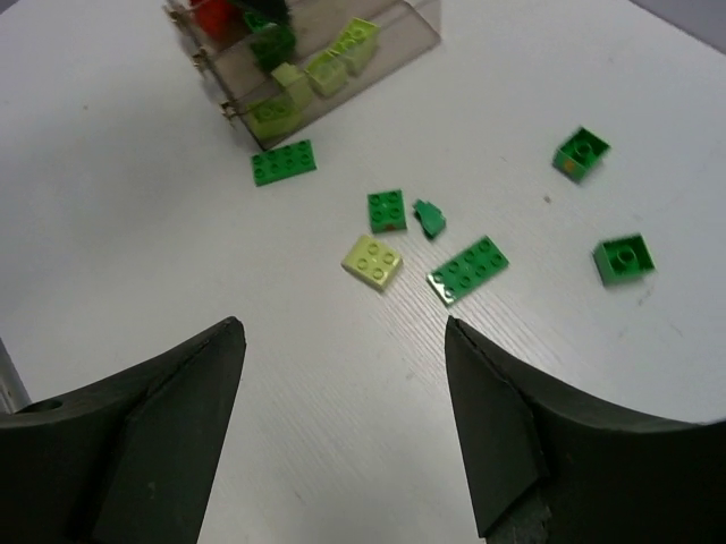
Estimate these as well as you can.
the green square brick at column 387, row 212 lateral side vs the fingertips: right
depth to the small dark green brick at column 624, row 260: 353 mm
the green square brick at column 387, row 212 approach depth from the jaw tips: 213 mm
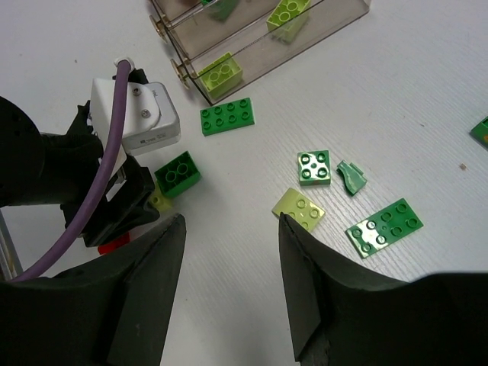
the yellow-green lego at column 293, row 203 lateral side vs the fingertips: right
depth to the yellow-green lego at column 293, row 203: 302 mm
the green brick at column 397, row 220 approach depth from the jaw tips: 74 mm
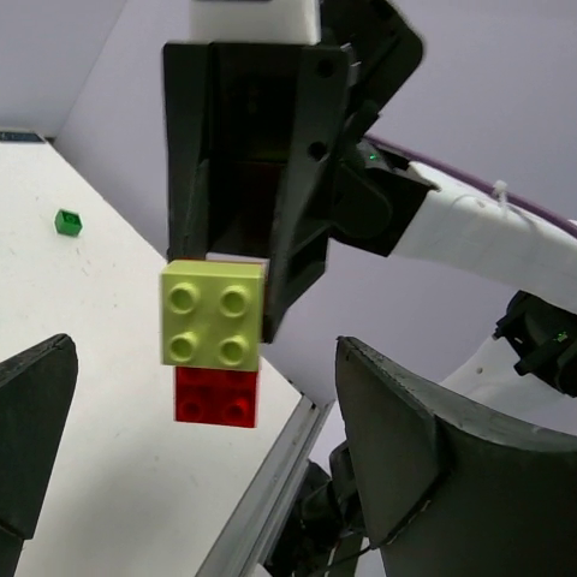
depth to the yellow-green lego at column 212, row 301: 146 mm
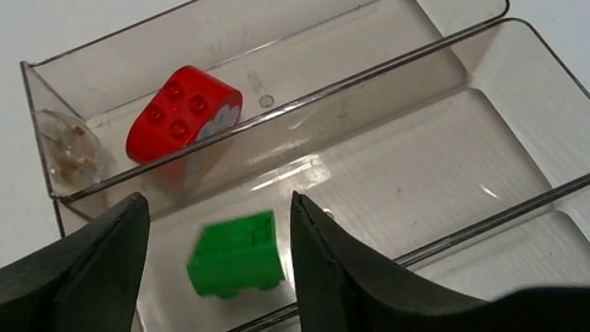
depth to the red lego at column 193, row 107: 235 mm
